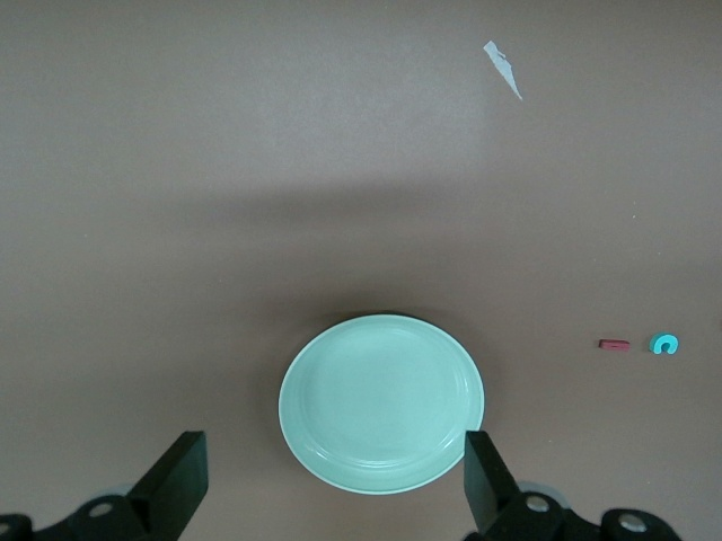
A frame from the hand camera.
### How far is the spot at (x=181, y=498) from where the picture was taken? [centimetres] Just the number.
12.9

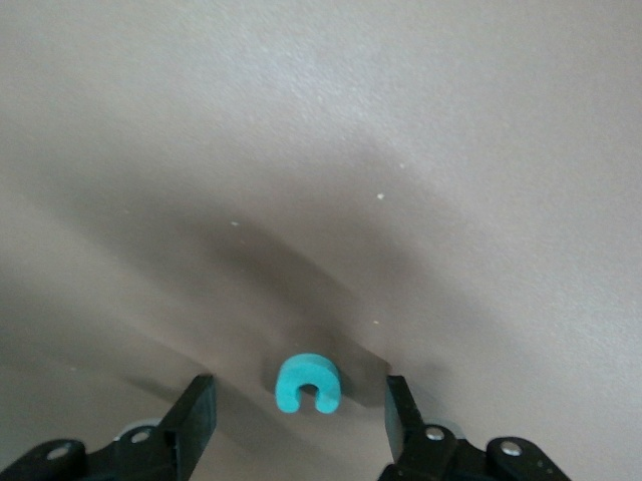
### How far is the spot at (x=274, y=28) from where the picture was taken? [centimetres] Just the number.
12.3

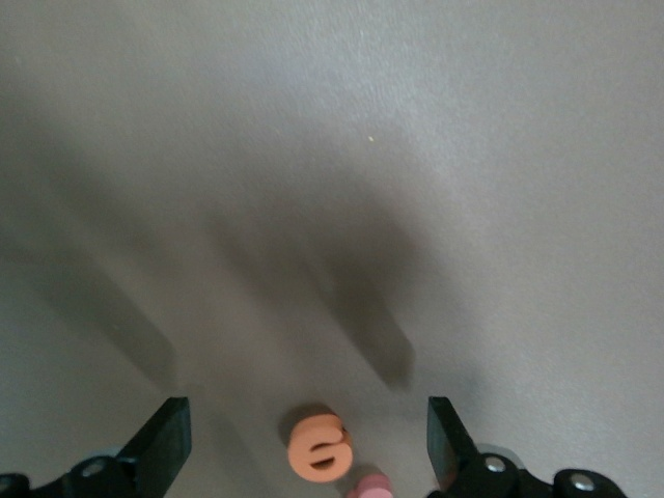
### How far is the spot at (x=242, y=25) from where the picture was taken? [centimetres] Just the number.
12.6

